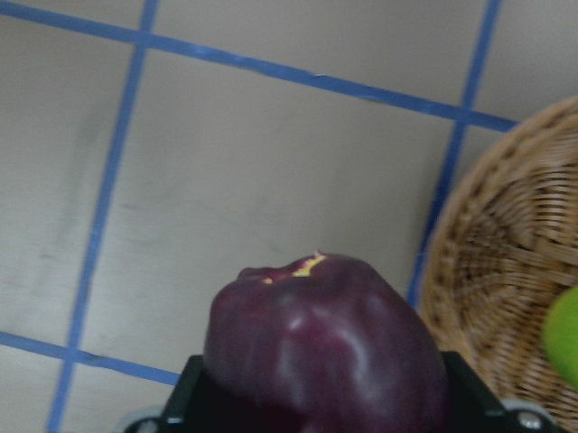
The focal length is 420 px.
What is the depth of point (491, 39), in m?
0.295
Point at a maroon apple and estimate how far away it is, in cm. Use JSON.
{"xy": [313, 338], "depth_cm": 11.7}
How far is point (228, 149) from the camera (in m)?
0.302
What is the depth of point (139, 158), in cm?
30.3
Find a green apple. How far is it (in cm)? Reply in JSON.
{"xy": [561, 322], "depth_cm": 26.2}
